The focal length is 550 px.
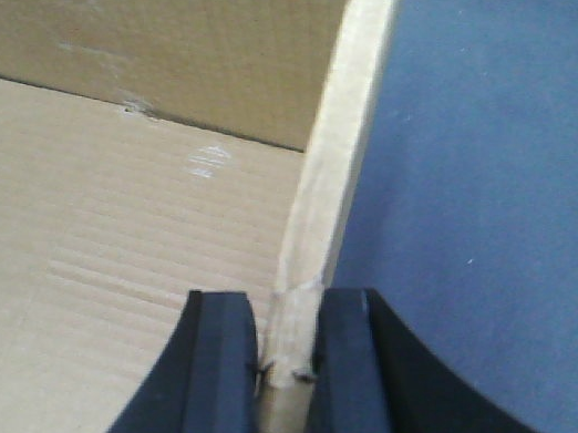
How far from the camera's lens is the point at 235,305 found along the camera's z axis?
102mm

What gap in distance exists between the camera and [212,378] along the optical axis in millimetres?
85

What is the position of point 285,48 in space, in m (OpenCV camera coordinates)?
(-0.002, -0.080, 0.255)

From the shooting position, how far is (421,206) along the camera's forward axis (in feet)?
1.79

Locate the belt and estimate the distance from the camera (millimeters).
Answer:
(476, 152), 583 millimeters

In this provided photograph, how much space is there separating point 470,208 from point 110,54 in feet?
1.26

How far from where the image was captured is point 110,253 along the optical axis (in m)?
0.32

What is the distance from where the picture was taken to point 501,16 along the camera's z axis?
68.6cm

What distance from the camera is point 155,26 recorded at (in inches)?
10.61

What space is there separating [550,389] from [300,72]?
36.4 centimetres

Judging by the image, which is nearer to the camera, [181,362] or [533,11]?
[181,362]

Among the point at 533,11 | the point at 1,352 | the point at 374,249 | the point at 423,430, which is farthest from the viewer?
the point at 533,11

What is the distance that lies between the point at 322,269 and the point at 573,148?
1.849 ft

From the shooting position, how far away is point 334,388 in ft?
0.28

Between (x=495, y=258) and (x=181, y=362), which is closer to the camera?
(x=181, y=362)

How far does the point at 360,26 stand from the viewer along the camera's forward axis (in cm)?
12.0

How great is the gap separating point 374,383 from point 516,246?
0.49 m

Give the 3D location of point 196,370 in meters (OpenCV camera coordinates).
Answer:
(-0.014, 0.024, 0.086)
